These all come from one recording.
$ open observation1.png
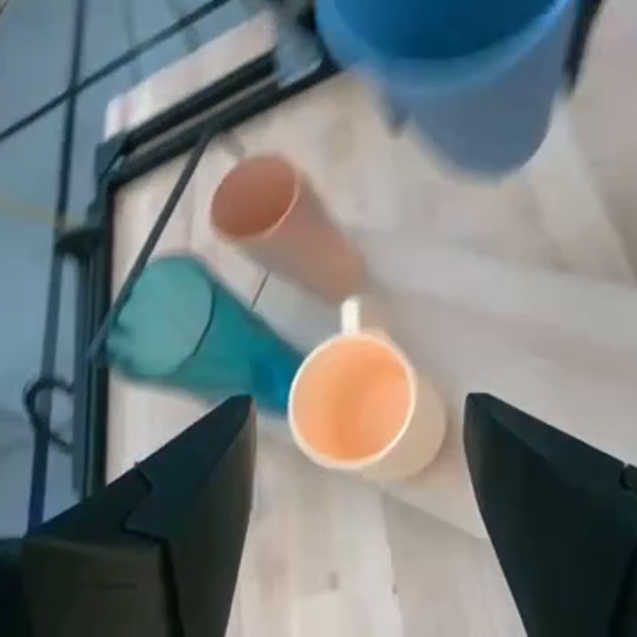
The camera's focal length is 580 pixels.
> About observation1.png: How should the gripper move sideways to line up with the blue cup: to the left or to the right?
Right.
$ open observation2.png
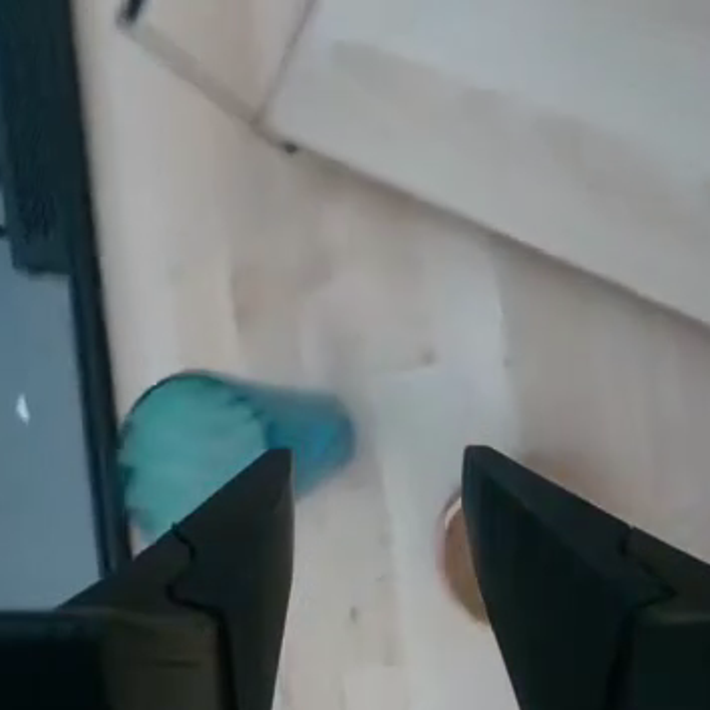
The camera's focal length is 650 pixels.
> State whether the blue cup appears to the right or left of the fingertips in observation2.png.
Left.
